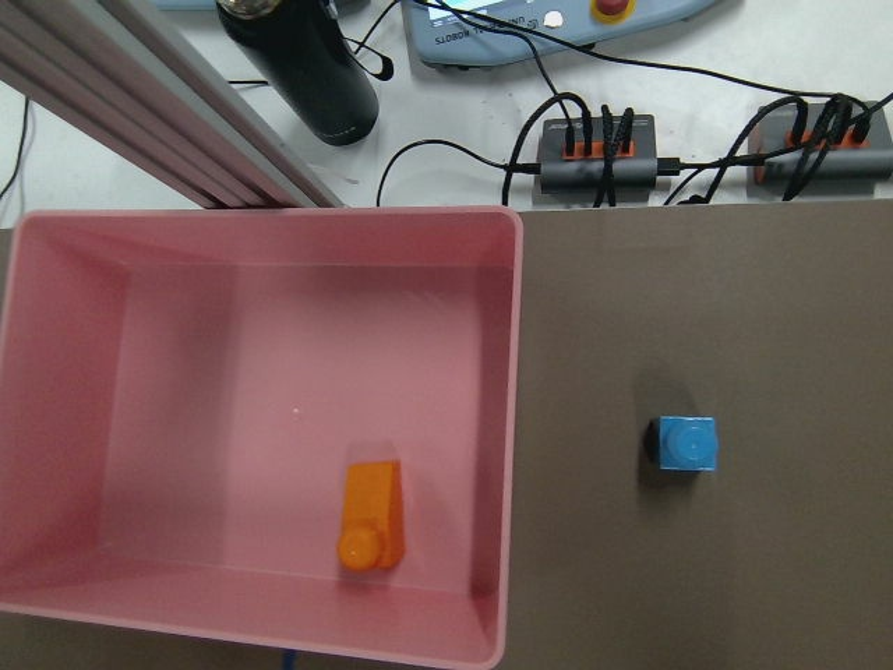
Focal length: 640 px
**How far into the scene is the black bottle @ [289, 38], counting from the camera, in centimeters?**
45.0

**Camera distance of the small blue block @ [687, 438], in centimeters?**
36.3

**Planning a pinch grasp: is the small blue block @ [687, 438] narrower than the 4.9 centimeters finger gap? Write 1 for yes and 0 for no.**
1

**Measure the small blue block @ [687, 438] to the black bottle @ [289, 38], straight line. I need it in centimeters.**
37.2

